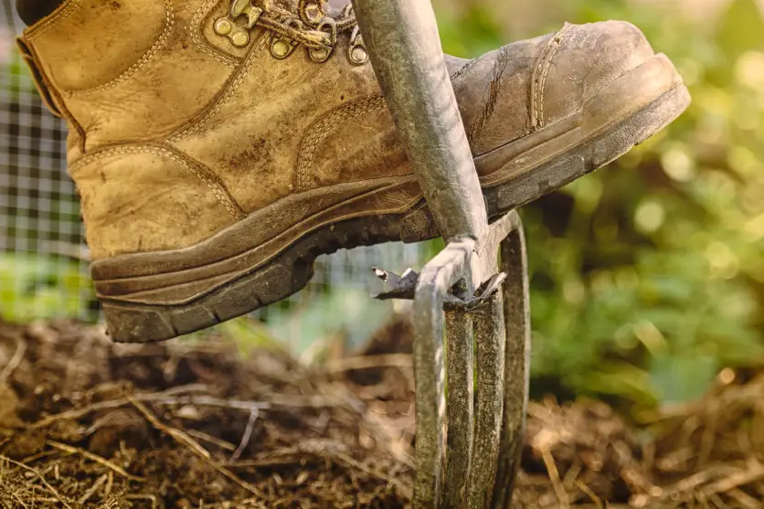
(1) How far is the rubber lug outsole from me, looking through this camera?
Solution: It's 574 millimeters away.
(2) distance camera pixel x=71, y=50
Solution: Approximately 566 millimeters.
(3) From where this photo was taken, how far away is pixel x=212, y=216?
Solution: Its depth is about 590 millimeters.
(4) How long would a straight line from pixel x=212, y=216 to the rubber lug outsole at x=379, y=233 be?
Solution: Just about 84 millimeters.
